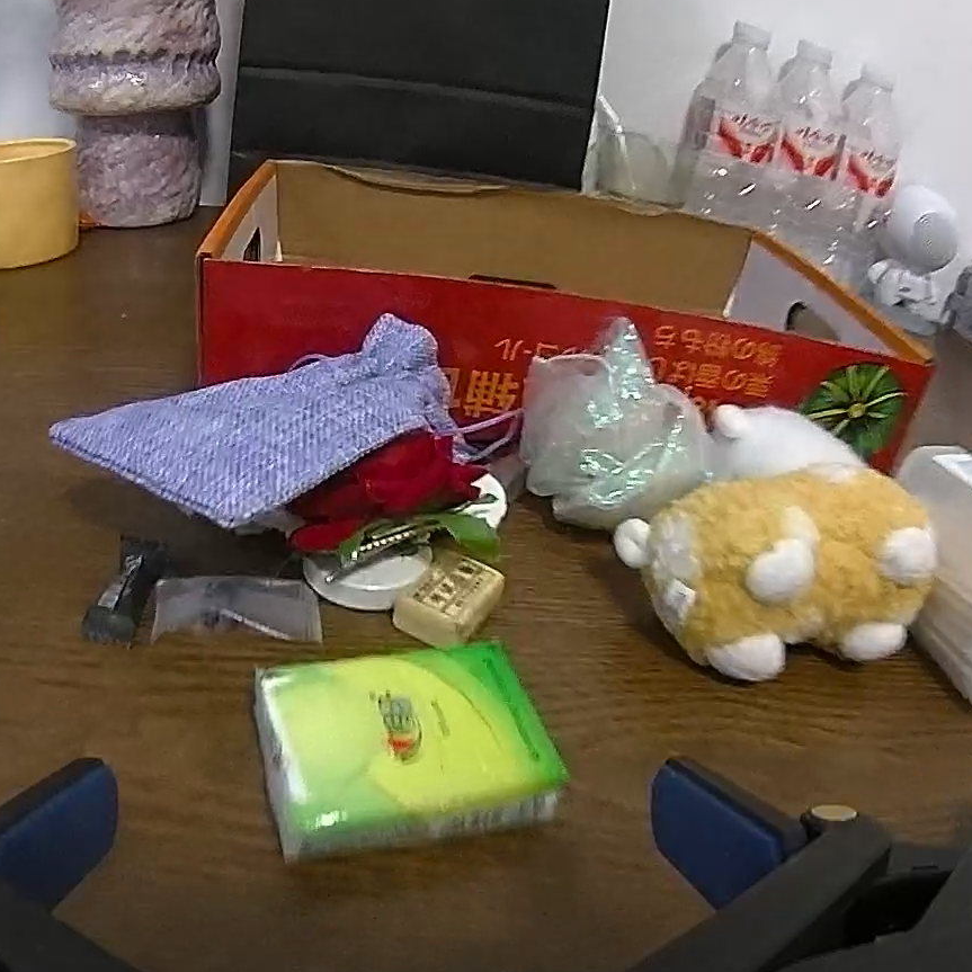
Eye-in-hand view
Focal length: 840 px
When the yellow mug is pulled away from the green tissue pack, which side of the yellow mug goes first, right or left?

left

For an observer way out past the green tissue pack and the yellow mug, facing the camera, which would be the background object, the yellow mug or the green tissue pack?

the green tissue pack

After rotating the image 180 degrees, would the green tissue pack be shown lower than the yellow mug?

no

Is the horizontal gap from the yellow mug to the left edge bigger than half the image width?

no

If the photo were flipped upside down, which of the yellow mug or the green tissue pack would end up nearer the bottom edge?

the yellow mug

